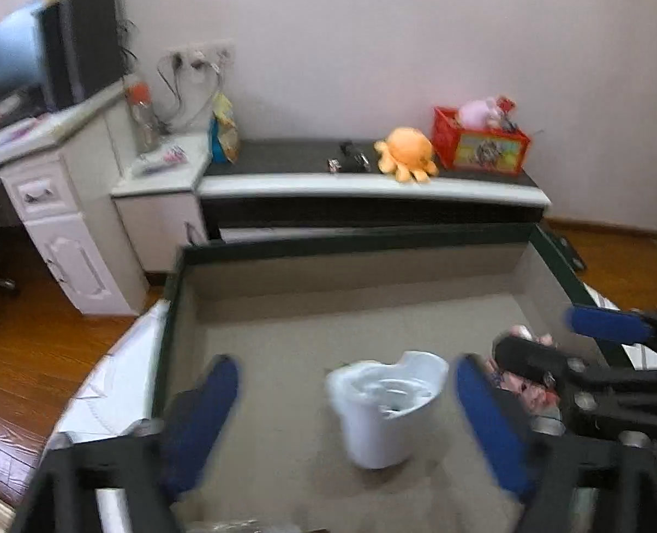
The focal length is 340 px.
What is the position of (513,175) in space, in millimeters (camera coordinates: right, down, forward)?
(685, -343, 1082)

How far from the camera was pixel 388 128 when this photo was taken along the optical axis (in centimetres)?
118.9

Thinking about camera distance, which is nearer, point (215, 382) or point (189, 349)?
point (215, 382)

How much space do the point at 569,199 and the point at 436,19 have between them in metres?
1.163

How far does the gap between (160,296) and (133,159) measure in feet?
1.700

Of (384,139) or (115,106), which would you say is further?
(384,139)

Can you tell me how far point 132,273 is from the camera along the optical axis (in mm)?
1058

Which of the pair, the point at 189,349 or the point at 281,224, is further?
the point at 281,224

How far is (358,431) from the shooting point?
0.144 metres

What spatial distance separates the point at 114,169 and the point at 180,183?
27.0cm

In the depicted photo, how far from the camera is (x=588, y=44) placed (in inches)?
33.33

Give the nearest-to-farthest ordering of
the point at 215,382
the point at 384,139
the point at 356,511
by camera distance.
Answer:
the point at 215,382, the point at 356,511, the point at 384,139

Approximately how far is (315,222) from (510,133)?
2.547 feet

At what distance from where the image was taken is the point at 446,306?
247 mm

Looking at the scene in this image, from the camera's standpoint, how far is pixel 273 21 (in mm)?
890

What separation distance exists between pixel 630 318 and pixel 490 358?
10.5 centimetres

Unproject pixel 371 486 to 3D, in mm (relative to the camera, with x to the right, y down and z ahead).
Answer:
(22, 121, 154)

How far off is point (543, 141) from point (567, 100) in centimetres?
23.7

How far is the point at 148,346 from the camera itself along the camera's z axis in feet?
0.708

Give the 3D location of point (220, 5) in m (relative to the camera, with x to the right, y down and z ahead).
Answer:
(-0.373, -0.869, 0.827)

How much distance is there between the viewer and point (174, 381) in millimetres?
166

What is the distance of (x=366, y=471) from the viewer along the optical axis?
161 mm

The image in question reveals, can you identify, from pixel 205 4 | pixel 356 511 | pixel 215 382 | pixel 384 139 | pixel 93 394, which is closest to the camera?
pixel 215 382
